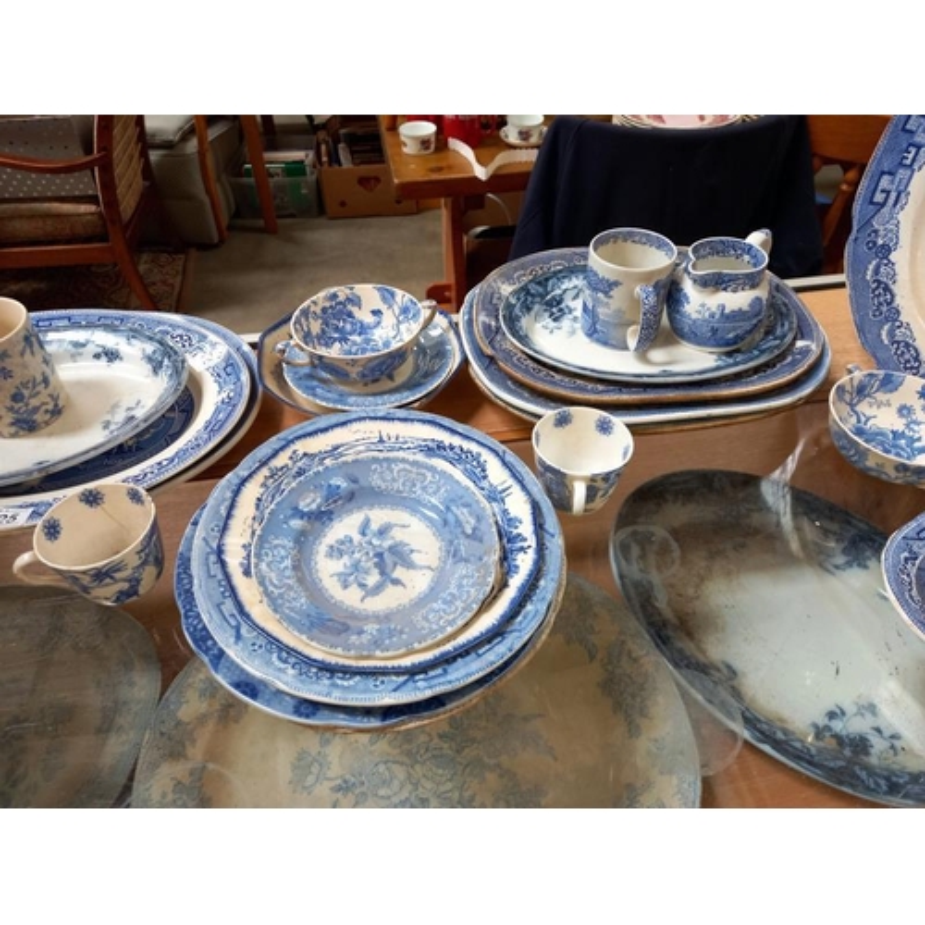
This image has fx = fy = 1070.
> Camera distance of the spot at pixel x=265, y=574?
about 69.4 centimeters
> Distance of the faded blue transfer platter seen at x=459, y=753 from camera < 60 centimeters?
no
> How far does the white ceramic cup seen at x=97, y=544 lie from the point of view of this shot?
about 74.3 centimeters
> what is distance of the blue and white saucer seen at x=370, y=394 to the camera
about 85.4 centimeters
